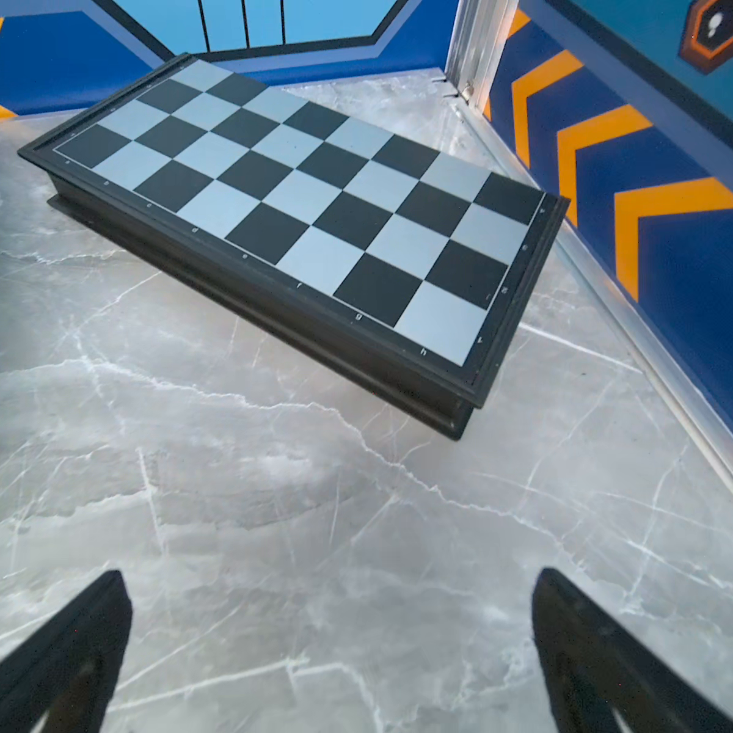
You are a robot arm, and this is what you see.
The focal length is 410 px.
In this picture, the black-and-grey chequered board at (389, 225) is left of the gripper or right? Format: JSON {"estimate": "right"}
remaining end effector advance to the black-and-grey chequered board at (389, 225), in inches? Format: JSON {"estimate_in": 7.2}
